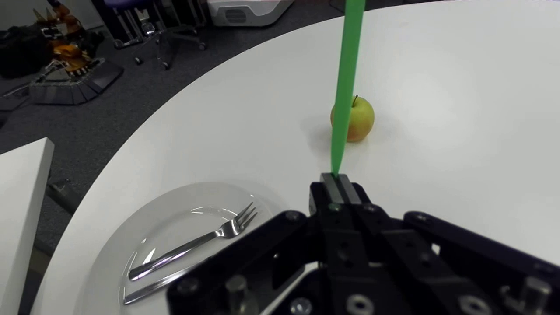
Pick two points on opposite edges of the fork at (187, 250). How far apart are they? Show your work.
Real span ≈ 17.7 cm
Endpoints: (134, 280), (256, 212)
Span in pixels = √((256 − 134)² + (280 − 212)²) = 140 px
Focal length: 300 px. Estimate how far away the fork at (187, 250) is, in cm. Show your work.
Distance from the camera = focal length × real span ÷ span in pixels = 300 × 17.7 ÷ 140 = 37.9 cm
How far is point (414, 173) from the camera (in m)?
0.418
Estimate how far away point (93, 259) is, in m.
0.433
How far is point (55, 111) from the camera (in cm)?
234.3
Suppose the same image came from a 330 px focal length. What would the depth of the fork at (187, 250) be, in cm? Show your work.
Distance from the camera = focal length × real span ÷ span in pixels = 330 × 17.7 ÷ 140 = 41.7 cm
